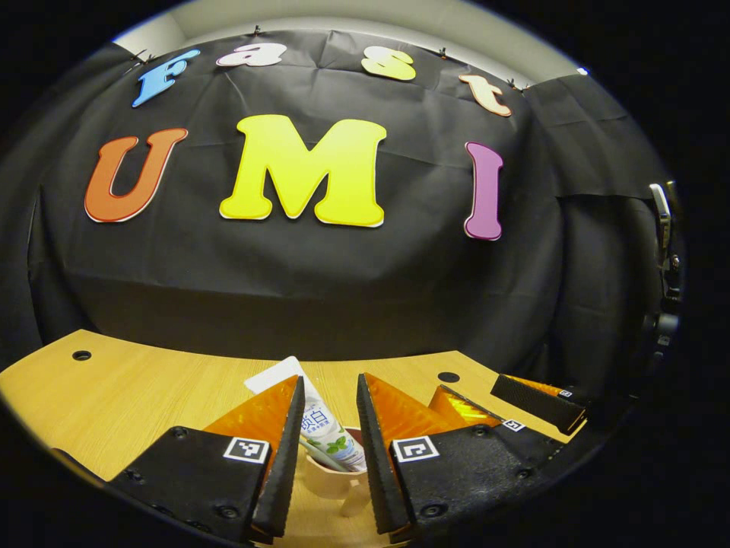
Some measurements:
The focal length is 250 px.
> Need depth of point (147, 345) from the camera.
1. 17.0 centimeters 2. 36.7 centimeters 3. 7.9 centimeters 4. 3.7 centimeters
2
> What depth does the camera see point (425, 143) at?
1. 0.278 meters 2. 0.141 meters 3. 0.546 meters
3
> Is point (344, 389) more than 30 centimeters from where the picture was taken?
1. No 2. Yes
2
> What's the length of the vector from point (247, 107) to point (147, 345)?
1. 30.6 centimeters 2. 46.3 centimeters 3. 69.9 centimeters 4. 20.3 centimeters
3
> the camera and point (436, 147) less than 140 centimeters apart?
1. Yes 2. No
1
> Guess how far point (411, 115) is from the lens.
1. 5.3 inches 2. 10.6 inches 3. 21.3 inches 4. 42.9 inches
3
